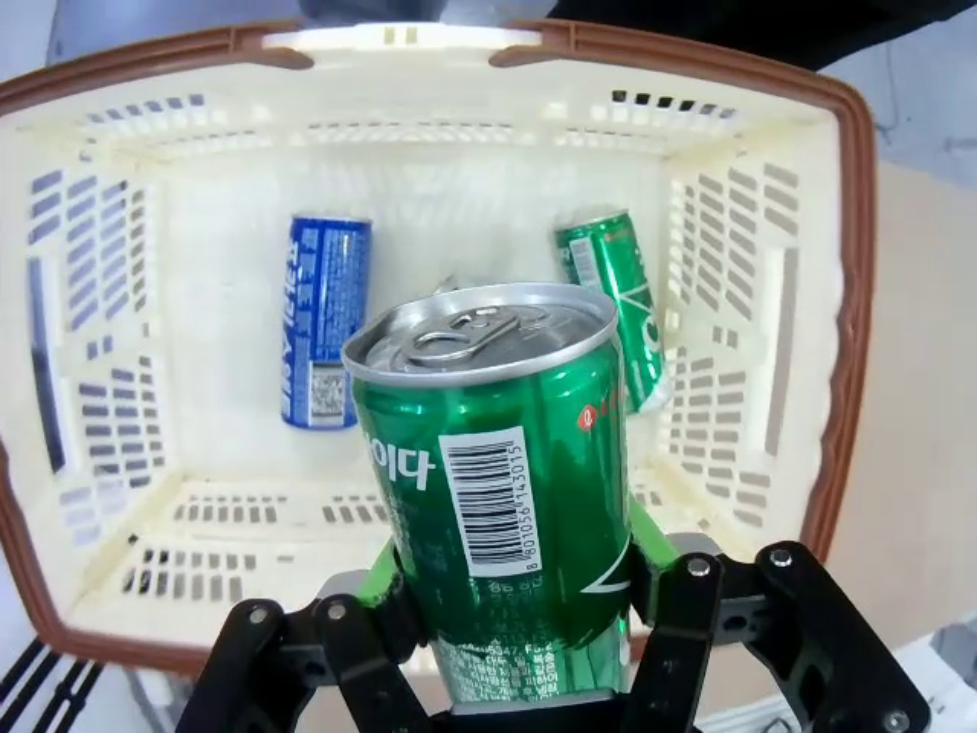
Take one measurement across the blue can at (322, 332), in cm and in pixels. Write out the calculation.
Actual size ≈ 13.0 cm
Endpoints: (315, 429), (331, 219)
Apparent size = √((331 - 315)² + (429 - 219)²) = 211 px
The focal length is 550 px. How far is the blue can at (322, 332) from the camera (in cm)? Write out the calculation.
Depth = focal length · actual size / apparent size = 550 · 13.0 / 211 = 33.9 cm
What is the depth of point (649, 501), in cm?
36.5
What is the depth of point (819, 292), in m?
0.221
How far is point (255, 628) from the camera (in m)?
0.097
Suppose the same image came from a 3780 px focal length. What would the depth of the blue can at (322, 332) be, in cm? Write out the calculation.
Depth = focal length · actual size / apparent size = 3780 · 13.0 / 211 = 232.9 cm
